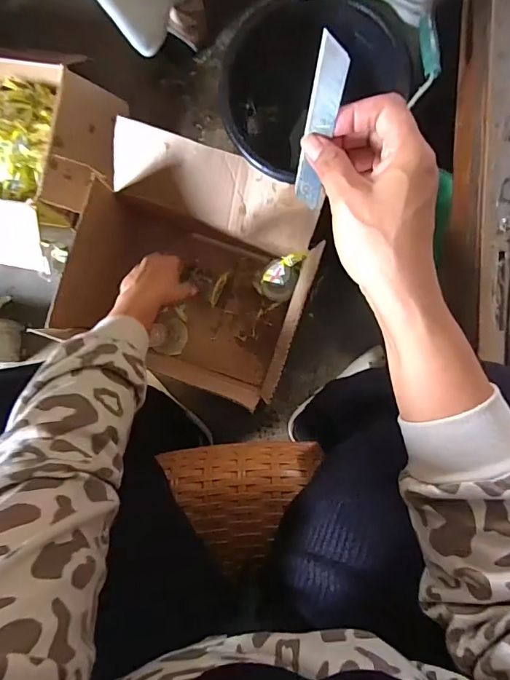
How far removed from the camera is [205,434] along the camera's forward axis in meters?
0.803

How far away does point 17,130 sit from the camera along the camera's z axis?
0.761 meters

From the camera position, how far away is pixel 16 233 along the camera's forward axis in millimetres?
954

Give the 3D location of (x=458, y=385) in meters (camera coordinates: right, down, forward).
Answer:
(0.120, 0.027, 0.262)

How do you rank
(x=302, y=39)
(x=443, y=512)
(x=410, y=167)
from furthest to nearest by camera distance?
(x=302, y=39), (x=443, y=512), (x=410, y=167)

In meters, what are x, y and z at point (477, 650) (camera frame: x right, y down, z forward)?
(0.135, 0.189, 0.270)

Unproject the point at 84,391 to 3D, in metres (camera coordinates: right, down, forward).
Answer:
(-0.139, 0.042, 0.364)

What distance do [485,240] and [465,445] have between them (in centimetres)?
35.0

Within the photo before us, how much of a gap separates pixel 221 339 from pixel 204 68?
1.672 feet

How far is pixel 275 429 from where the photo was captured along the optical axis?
0.817m

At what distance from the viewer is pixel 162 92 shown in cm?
87.6

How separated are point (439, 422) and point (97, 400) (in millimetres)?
260

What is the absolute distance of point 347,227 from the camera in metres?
0.263

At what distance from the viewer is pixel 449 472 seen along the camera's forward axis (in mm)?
274

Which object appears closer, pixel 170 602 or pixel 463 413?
pixel 463 413

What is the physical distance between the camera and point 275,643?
1.010 ft

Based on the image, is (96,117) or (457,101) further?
(96,117)

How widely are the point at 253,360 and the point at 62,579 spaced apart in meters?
0.600

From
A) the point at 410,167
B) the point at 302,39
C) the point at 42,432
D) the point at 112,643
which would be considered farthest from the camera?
the point at 302,39

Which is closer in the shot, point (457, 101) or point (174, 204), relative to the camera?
point (457, 101)

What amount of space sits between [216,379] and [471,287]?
0.454m

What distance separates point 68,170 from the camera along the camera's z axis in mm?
756

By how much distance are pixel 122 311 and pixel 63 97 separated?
19.31 inches
